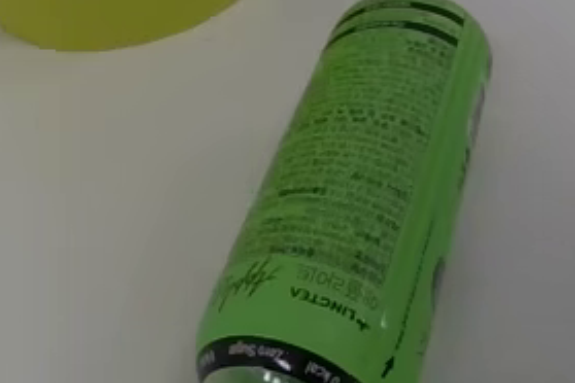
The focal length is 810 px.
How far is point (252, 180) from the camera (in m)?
0.328
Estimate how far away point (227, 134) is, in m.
0.351
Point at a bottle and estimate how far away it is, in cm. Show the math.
Pixel: (318, 328)
Edges: (228, 260), (433, 309)
Span in pixels = sqrt((433 - 228)^2 + (309 - 260)^2) = 211 px
Actual span: about 5.8 cm
Distance from the camera = focal length * actual span / span in pixels = 810 * 5.8 / 211 = 22.3 cm
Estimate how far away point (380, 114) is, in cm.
25.3
